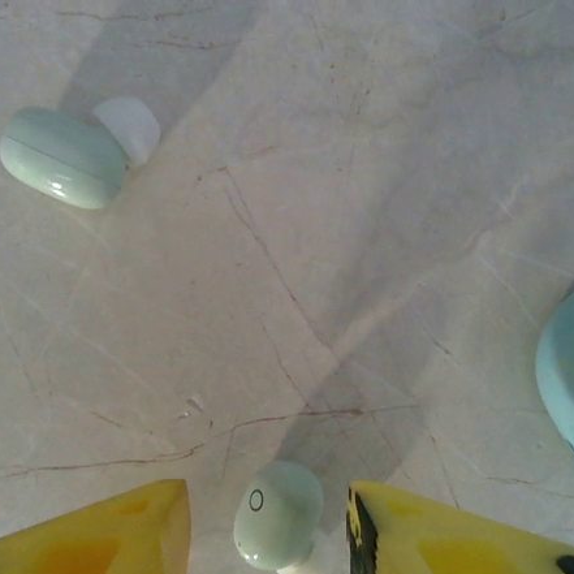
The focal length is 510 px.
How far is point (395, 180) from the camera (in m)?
0.107
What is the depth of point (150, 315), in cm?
10.4
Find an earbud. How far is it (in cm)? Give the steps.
Position in the image: (276, 533)
Endpoints: (233, 533), (319, 520)
Span in pixels = √((319 - 233)² + (533 - 520)²) = 87 px
True span ≈ 1.9 cm
Depth = focal length × true span / span in pixels = 510 × 1.9 / 87 = 11.1 cm
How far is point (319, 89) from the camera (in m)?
0.103
